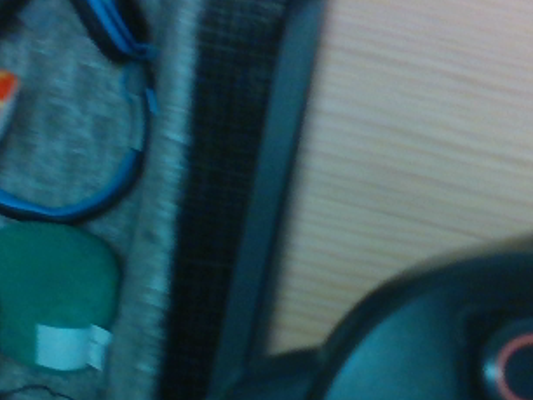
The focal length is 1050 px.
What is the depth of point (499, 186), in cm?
24.2
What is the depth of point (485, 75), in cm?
24.1
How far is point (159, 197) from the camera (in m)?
0.348
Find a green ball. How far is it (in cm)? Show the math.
Pixel: (51, 275)
Endpoints: (31, 364), (48, 224)
Size in the image = √((48 - 31)² + (364 - 224)²) = 141 px
Real size ≈ 8.6 cm
Distance = focal length × real size / size in the image = 1050 × 8.6 / 141 = 64.0 cm
